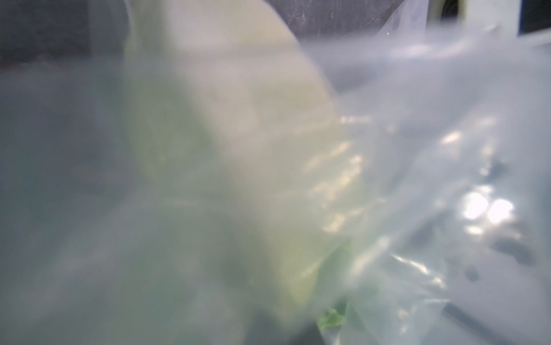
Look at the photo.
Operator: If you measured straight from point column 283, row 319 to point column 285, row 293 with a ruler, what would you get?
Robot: 0.013 metres.
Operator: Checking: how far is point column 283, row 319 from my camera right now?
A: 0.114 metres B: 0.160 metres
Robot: A
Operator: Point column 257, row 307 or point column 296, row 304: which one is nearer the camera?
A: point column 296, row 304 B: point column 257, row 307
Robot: A
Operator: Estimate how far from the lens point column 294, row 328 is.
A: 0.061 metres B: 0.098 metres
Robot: A
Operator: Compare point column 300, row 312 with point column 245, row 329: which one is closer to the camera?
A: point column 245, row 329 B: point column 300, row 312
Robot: B
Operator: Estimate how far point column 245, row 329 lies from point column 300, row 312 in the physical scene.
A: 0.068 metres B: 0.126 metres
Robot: A
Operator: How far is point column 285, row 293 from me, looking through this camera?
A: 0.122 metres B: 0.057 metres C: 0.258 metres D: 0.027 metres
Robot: A
